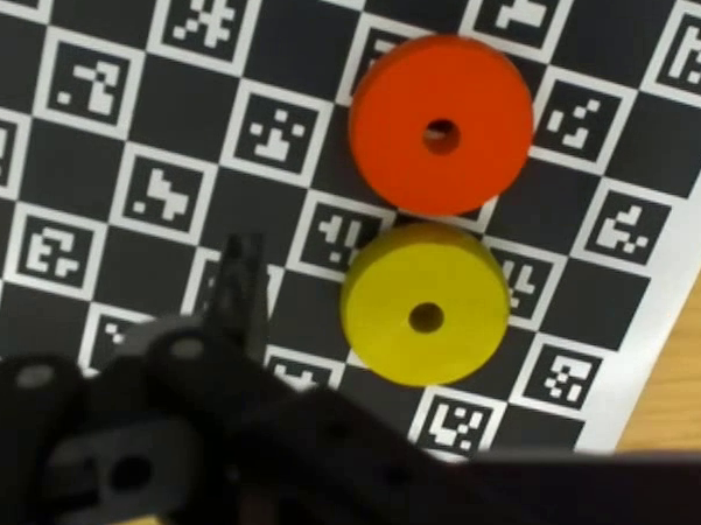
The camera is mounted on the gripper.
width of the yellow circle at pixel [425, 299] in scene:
36 millimetres
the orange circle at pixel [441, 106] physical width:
36 millimetres
